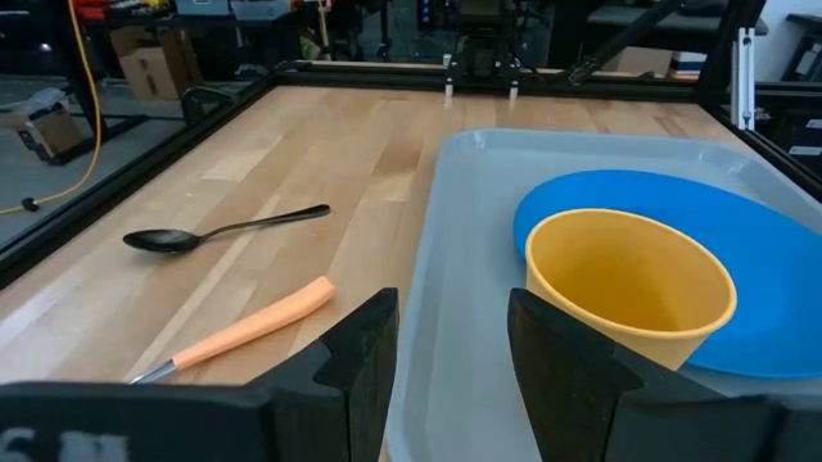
| jaw tip to the dark spoon at (165, 240) distance | 31 centimeters |
